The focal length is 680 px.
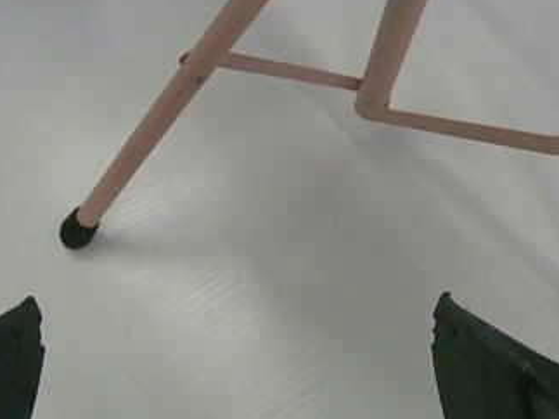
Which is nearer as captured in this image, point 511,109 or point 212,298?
point 212,298

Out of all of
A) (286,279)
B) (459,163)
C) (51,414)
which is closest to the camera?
(51,414)

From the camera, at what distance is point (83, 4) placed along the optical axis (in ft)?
1.578

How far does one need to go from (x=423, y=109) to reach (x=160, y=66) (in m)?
0.180

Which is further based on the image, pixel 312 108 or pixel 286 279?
pixel 312 108

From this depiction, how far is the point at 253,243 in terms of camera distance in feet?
1.377

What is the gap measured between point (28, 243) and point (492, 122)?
1.020 feet

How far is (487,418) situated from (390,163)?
1.114 feet

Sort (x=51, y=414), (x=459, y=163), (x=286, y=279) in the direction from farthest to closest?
(x=459, y=163) → (x=286, y=279) → (x=51, y=414)

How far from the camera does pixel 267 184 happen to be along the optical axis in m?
0.435

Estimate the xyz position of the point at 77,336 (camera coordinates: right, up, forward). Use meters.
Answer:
(-0.119, -0.075, 0.393)

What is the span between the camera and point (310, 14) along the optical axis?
19.14 inches

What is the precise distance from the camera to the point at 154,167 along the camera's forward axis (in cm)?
43.6

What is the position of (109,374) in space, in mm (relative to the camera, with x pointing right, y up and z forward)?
(-98, -95, 385)

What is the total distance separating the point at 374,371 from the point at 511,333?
0.087 m

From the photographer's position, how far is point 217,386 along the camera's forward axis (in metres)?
0.386

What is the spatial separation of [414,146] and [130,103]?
0.190 meters

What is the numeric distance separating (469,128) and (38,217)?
26.1 centimetres

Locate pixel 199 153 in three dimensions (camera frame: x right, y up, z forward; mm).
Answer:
(-52, 36, 441)

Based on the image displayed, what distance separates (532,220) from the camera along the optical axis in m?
0.434

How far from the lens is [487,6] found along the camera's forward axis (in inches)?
19.56

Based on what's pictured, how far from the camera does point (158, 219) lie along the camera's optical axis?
423 mm
